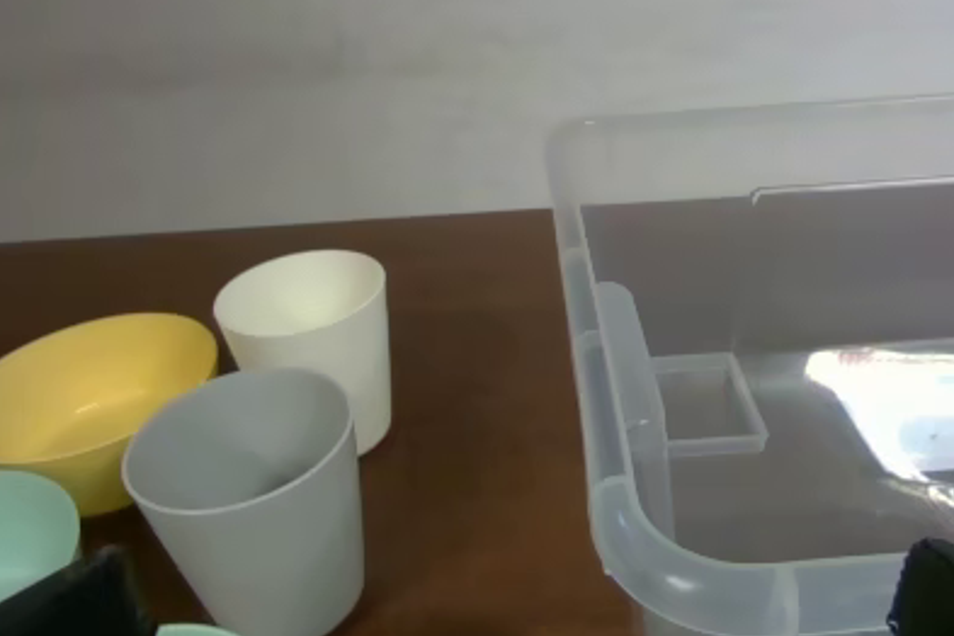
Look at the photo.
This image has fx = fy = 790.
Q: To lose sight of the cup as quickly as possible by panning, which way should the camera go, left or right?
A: right
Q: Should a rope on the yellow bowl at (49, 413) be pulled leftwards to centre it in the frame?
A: no
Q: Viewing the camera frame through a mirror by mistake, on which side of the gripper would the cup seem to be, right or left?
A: right
